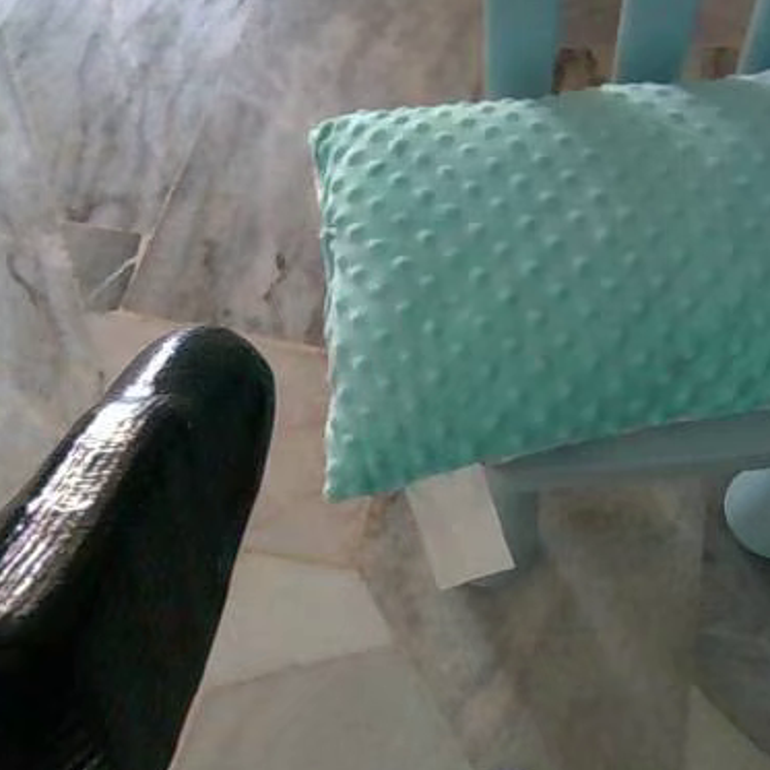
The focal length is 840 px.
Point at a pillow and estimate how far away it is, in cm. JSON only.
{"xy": [676, 248], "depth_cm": 46.8}
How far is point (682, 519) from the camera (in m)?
0.795
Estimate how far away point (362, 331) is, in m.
0.474
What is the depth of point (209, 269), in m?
0.910
